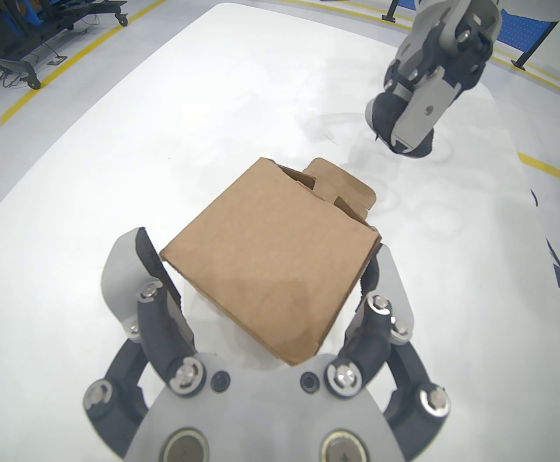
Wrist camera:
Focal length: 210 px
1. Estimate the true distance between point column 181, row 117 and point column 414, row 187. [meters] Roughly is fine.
About 0.29 m.
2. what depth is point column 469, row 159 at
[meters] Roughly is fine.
About 0.28 m.
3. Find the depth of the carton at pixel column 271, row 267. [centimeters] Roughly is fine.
About 10 cm.
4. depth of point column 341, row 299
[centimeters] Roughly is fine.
About 10 cm.
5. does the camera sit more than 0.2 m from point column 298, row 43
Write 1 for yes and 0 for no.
1
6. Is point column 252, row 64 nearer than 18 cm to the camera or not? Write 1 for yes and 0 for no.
0
